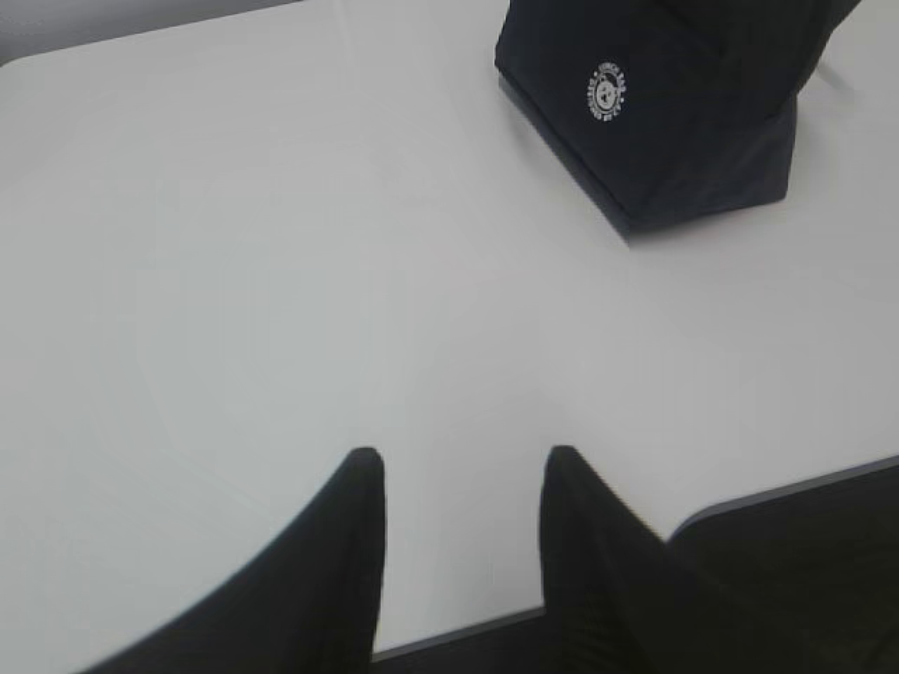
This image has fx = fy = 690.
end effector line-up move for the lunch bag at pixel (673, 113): right by 4.7 inches; up by 1.7 inches
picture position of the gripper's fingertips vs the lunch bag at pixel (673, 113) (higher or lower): lower
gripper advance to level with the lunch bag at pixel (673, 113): 11.9 inches
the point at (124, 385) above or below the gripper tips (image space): above
